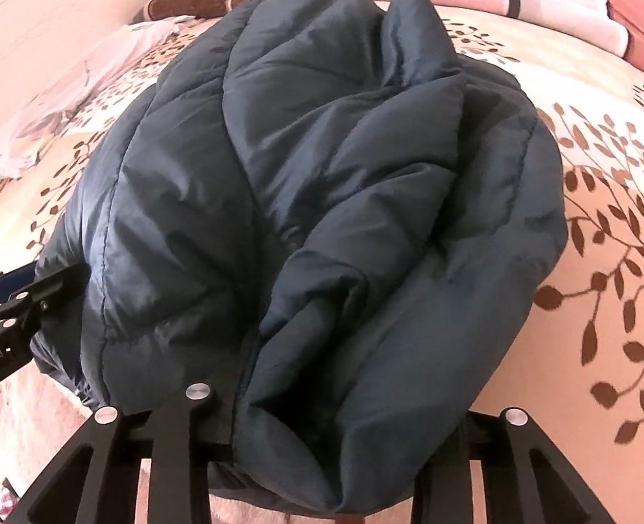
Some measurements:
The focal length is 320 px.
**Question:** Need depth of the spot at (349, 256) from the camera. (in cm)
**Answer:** 9.2

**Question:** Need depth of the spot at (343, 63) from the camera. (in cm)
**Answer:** 12.9

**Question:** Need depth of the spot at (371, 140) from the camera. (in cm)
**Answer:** 10.7

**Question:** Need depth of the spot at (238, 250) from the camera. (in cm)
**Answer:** 12.2

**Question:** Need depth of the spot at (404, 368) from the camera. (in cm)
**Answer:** 7.9

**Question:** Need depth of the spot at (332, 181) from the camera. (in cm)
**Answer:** 11.0

